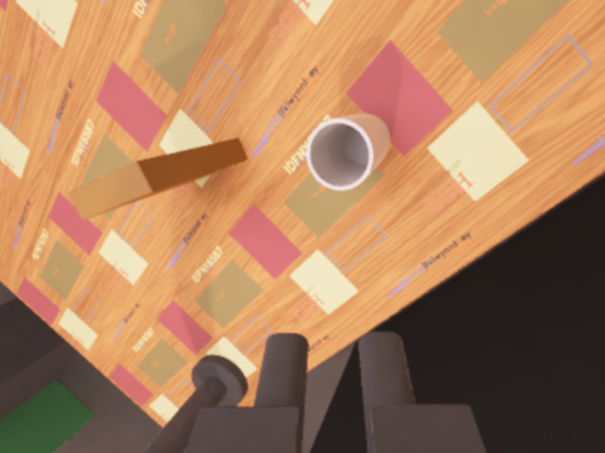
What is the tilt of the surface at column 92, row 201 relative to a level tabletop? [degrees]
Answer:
about 0°
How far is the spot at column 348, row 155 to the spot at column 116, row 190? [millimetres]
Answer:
about 207 mm
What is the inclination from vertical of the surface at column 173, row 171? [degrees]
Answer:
about 0°
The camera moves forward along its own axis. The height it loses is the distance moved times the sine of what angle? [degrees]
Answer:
about 60°
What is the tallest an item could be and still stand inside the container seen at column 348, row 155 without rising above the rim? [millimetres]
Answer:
about 86 mm
